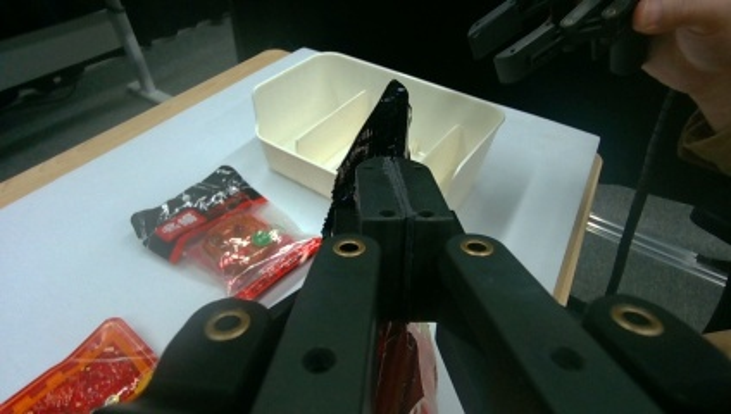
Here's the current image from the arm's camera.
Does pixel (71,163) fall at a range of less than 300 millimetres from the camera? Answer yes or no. No
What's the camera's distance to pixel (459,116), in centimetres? 40.1 centimetres
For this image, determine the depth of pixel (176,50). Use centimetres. 217.5 centimetres
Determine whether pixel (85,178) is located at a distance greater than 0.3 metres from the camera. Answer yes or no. Yes
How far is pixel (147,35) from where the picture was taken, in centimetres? 213.9 centimetres
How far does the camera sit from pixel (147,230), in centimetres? 34.5 centimetres
